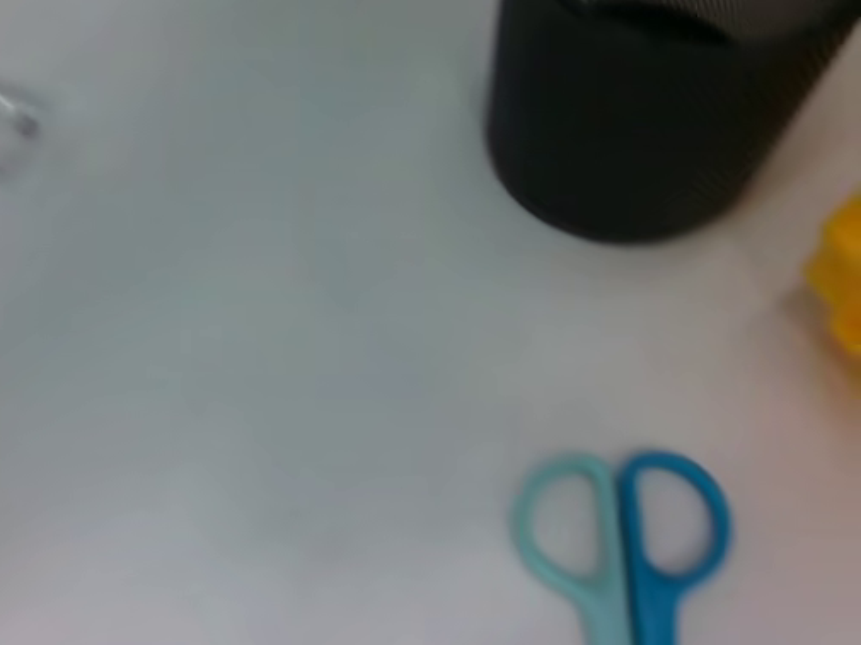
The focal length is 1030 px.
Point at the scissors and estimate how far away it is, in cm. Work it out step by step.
Pixel: (628, 599)
Endpoints: (525, 562), (722, 562)
Apparent span = 722 − 525 = 197 px
Actual span ≈ 4.7 cm
Depth = focal length × actual span ÷ apparent span = 1030 × 4.7 ÷ 197 = 24.6 cm
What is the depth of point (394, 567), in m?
0.262
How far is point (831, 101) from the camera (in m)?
0.300
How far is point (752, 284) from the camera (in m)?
0.281
